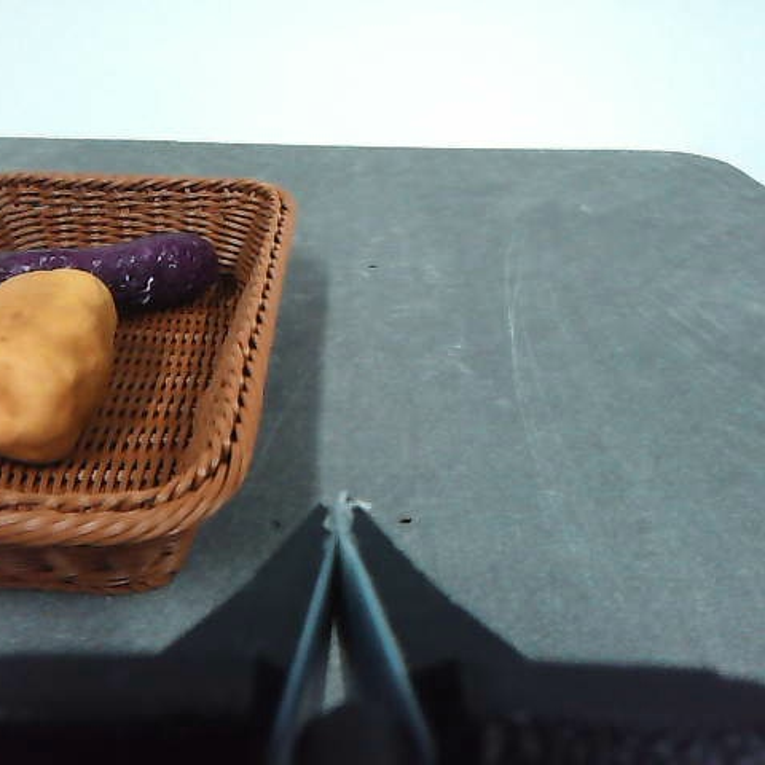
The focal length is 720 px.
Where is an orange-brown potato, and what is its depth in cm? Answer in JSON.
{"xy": [31, 362], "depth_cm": 26.8}
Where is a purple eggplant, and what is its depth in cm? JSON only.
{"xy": [161, 270], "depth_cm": 37.5}
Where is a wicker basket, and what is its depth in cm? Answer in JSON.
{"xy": [101, 521], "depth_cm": 20.6}
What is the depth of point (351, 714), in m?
0.11
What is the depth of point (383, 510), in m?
0.30
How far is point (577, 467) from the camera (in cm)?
32.6
